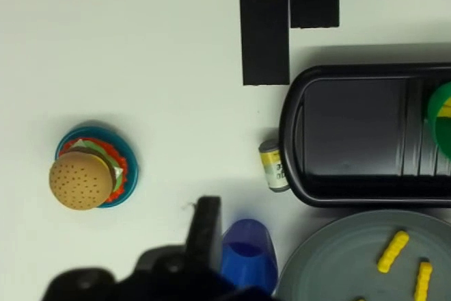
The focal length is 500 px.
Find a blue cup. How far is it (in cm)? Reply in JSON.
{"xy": [247, 269], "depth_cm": 51.8}
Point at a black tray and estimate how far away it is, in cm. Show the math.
Position in the image: (363, 159)
Edge pixels: (410, 64), (410, 205)
Size in the image = 205 - 64 = 141 px
Physical size ≈ 15.1 cm
Distance from the camera = focal length · physical size / size in the image = 500 · 15.1 / 141 = 53.5 cm
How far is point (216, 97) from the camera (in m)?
0.55
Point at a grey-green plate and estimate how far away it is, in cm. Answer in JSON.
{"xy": [333, 276], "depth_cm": 60.2}
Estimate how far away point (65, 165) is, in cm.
52.6
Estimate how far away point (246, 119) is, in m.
0.56
